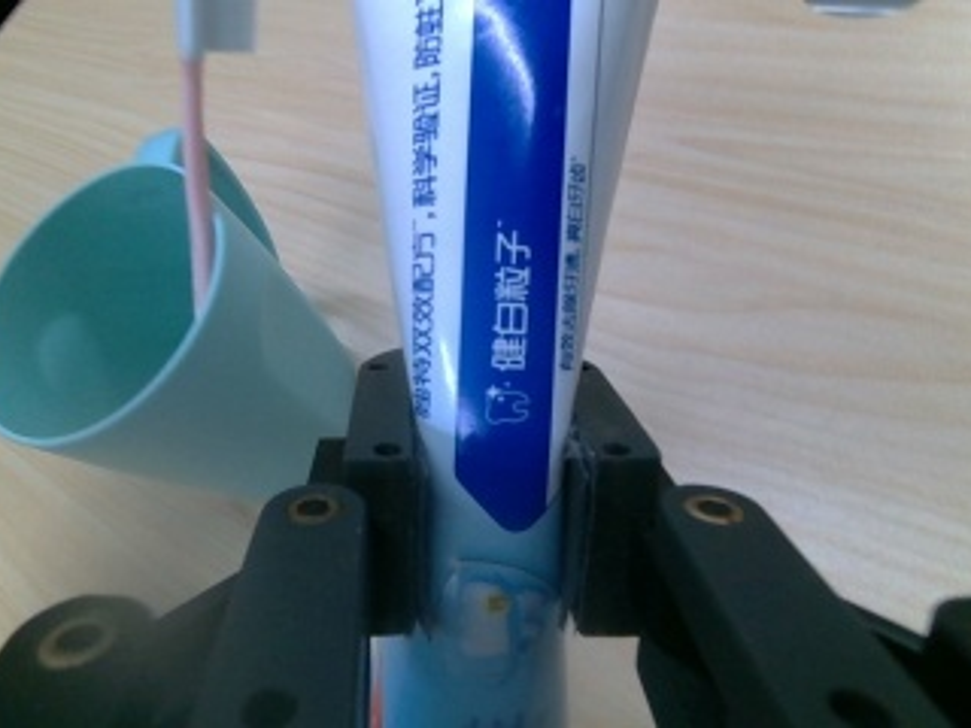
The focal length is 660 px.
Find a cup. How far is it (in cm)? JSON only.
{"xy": [226, 392], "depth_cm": 17.5}
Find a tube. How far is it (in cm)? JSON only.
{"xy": [502, 77], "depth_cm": 6.9}
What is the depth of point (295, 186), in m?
0.311
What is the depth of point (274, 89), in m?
0.345
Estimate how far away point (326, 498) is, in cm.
7.3
